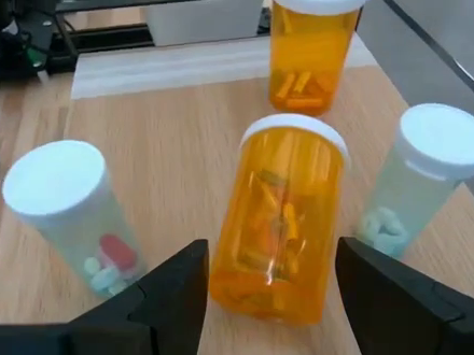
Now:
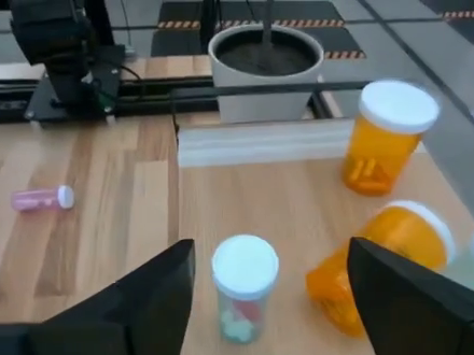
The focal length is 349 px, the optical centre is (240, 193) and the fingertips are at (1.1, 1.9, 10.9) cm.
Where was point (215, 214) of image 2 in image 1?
[108, 151]
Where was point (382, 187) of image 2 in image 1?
[318, 103]
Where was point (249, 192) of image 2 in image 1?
[153, 121]
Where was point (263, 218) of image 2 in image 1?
[166, 151]
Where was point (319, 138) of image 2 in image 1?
[248, 56]
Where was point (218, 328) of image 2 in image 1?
[84, 282]
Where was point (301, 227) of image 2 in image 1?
[213, 157]
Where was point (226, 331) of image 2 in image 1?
[93, 284]
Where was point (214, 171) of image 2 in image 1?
[114, 101]
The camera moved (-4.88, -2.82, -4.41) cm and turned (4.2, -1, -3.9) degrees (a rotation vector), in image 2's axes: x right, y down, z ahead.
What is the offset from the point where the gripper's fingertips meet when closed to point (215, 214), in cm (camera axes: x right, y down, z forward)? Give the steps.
Match in image 1: (108, 151)
Lens distortion: small
Without the rotation = (108, 151) rotated by (-4.2, 1, 3.9) degrees = (118, 168)
Disparity in x = 118 - 215 = -97 px
Pixels from centre = 118 - 240 = -122 px
Depth = (focal length · move right - pixels from centre · move ahead) / disparity = (349 · (-4.88) - (-122) · (-4.41)) / (-97) = (-1703.12 - 538.02) / (-97) = -2241.14 / (-97) = 23.1 cm
Right of the camera = (x - centre x) · depth / focal length = (215 - 240) · 23.1 / 349 = -1.7 cm
Down from the camera = (y - centre y) · depth / focal length = (214 - 193) · 23.1 / 349 = 1.4 cm
Offset = (right, down, depth) - fingertips = (-1.7, 1.4, 23.1) - (1.1, 1.9, 10.9) = (-2.8, -0.5, 12.2) cm
Would closing now pinch that exact spot? no
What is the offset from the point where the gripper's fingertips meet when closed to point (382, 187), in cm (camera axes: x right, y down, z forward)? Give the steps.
Match in image 1: (318, 103)
Lens distortion: small
Without the rotation = (318, 103) rotated by (-4.2, 1, 3.9) degrees = (328, 135)
Disparity in x = 328 - 382 = -54 px
Pixels from centre = 328 - 240 = 88 px
Depth = (focal length · move right - pixels from centre · move ahead) / disparity = (349 · (-4.88) - 88 · (-4.41)) / (-54) = (-1703.12 - (-388.08)) / (-54) = -1315.04 / (-54) = 24.4 cm
Right of the camera = (x - centre x) · depth / focal length = (382 - 240) · 24.4 / 349 = 9.9 cm
Down from the camera = (y - centre y) · depth / focal length = (187 - 193) · 24.4 / 349 = -0.4 cm
Offset = (right, down, depth) - fingertips = (9.9, -0.4, 24.4) - (1.1, 1.9, 10.9) = (8.8, -2.3, 13.5) cm
Would closing now pinch that exact spot? no
